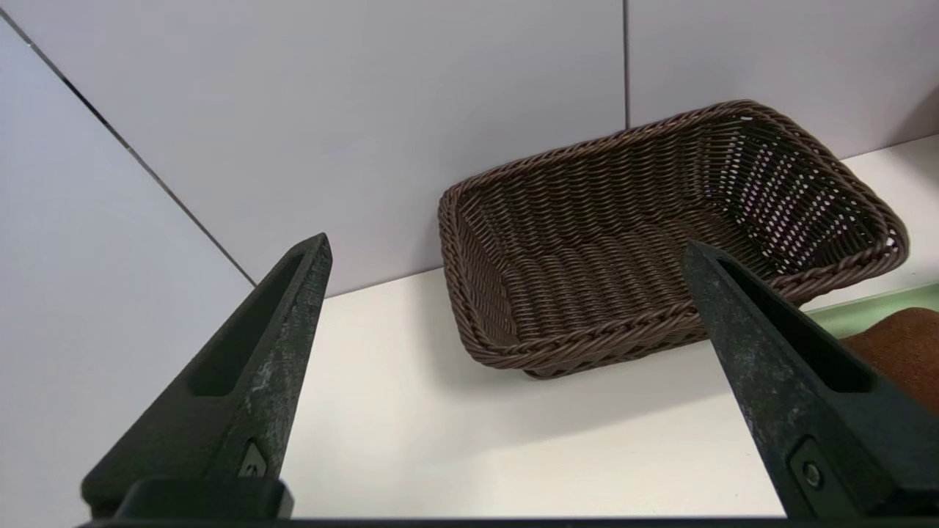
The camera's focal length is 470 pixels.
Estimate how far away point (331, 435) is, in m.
0.418
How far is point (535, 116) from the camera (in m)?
0.404
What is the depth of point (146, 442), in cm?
6.4
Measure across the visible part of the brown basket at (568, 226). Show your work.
Physical size ≈ 29.6 cm
Opposite edges: (449, 295), (857, 180)
Size in pixels = sqrt((857 - 449)^2 + (295 - 180)^2) = 424 px
